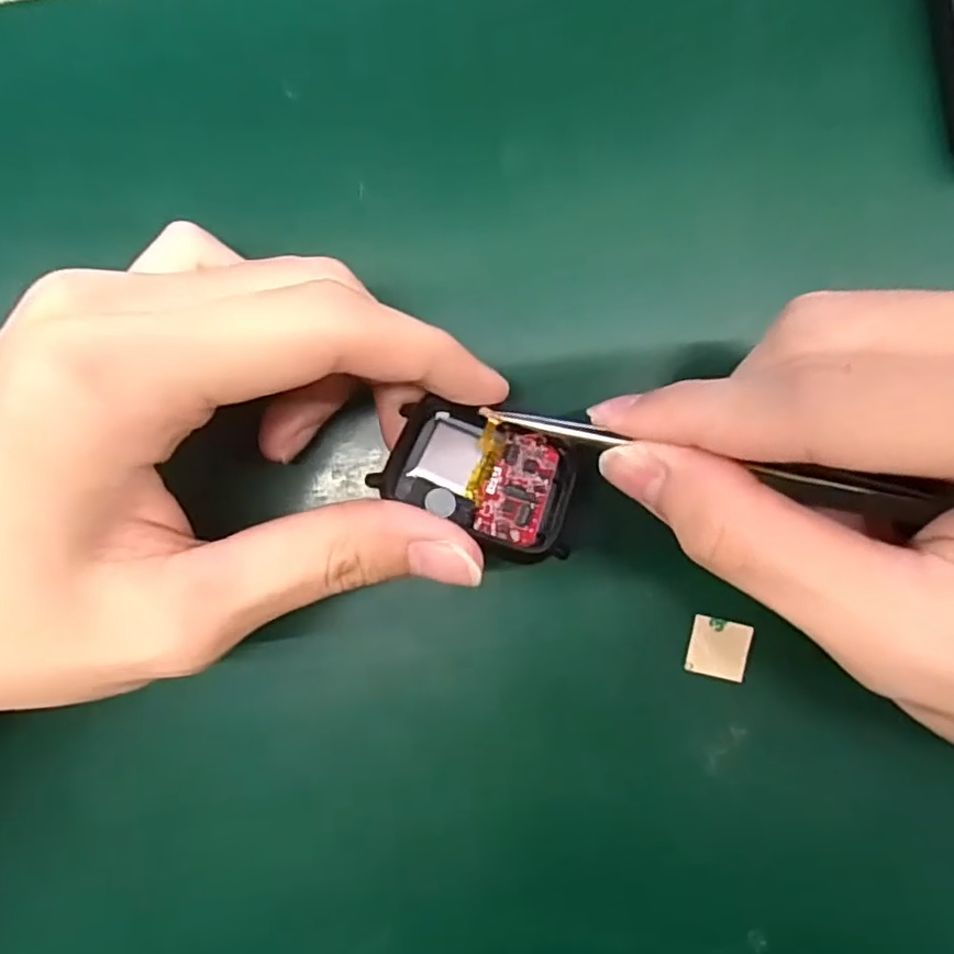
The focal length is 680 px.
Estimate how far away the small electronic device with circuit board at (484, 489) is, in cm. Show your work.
Edge pixels: (365, 478), (567, 554)
True size ≈ 5.1 cm
Size in pixels = sqrt((567 - 365)^2 + (554 - 478)^2) = 216 px
Distance from the camera = focal length * true size / size in pixels = 680 * 5.1 / 216 = 16.1 cm
